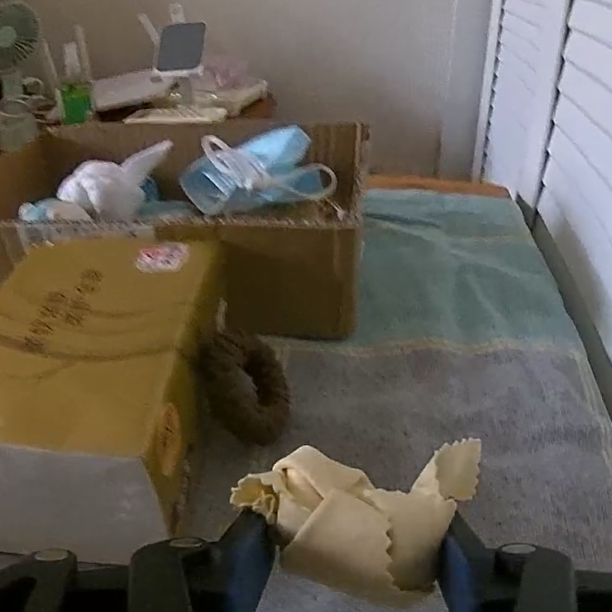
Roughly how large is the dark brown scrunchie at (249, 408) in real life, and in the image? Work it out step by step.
Actual size ~ 4.6 cm
Opposite edges: (232, 332), (260, 444)
Apparent size = sqrt((260 - 232)**2 + (444 - 332)**2) = 115 px
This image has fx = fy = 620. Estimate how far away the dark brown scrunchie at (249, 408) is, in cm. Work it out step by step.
Depth = focal length * actual size / apparent size = 620 * 4.6 / 115 = 24.8 cm
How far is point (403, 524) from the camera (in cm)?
12.0
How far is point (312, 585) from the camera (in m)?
0.20
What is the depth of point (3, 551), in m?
0.19
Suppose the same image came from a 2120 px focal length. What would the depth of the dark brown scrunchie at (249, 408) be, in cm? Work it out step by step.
Depth = focal length * actual size / apparent size = 2120 * 4.6 / 115 = 84.8 cm
